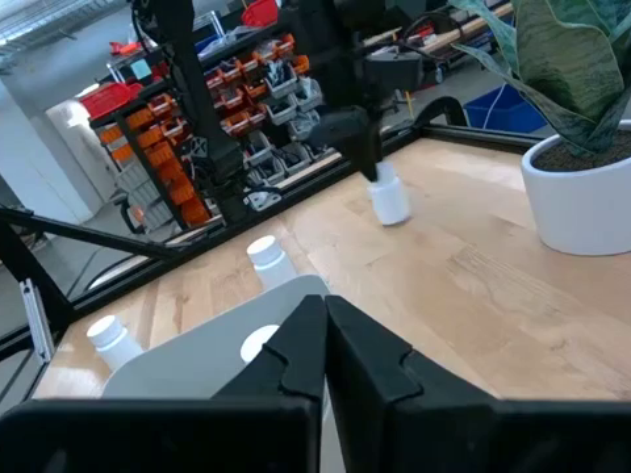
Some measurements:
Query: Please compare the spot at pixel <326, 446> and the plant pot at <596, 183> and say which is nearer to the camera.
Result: the spot at pixel <326, 446>
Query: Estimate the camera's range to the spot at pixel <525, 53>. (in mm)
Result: Approximately 286 millimetres.
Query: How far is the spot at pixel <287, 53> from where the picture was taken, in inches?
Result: Depth: 93.2 inches.
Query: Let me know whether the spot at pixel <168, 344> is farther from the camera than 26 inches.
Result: no
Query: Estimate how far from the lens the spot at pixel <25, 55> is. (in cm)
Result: Maybe 456.6 centimetres.
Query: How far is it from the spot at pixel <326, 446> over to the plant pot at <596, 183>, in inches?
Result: I get 10.3 inches.
